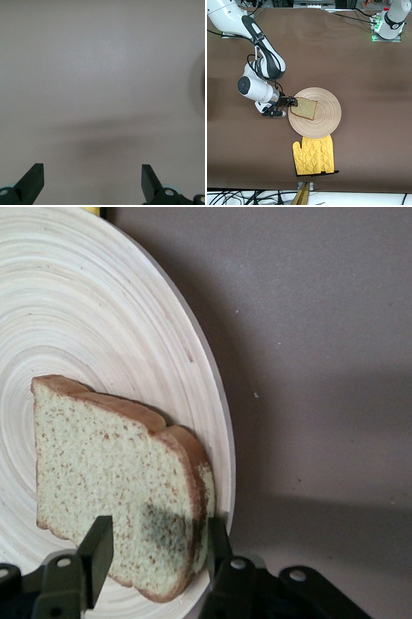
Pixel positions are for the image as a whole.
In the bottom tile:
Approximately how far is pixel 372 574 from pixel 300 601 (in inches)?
4.40

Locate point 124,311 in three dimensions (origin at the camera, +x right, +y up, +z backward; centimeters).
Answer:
(-4.7, 5.9, -19.1)

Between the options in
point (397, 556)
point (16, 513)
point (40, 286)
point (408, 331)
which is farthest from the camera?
point (16, 513)

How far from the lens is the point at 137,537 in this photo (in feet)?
0.61

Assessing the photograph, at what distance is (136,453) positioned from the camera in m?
0.18

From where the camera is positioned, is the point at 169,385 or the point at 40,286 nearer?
the point at 169,385

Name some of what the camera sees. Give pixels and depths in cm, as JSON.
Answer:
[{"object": "plate", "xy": [36, 310], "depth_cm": 22.5}]

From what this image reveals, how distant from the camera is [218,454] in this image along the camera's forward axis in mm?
171

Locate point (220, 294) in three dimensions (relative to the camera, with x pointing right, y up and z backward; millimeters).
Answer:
(8, 66, -186)

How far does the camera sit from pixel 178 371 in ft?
0.59

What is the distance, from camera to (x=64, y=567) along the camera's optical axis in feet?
0.36

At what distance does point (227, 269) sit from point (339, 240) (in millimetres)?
55

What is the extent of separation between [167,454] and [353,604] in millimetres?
100

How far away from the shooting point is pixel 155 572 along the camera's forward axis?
0.595 ft

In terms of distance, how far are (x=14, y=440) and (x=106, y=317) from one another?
0.15 meters

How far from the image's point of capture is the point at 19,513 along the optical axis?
0.28 m

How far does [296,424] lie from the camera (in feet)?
0.61

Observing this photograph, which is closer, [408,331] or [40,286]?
[408,331]
